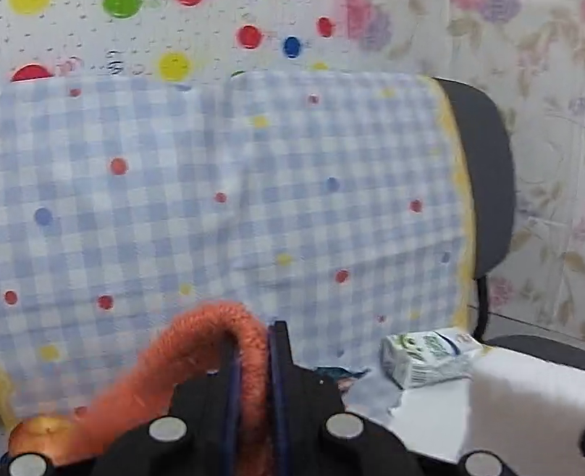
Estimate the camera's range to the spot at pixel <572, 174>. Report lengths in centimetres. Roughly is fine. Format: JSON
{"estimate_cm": 60}

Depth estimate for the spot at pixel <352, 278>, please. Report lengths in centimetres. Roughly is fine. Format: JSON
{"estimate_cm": 49}

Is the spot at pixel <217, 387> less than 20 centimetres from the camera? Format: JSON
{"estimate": true}

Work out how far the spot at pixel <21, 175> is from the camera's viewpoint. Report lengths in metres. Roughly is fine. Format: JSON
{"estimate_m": 0.32}

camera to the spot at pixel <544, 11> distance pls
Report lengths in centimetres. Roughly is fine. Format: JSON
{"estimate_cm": 56}

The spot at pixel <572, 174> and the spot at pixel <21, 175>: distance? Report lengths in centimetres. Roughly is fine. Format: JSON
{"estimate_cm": 73}

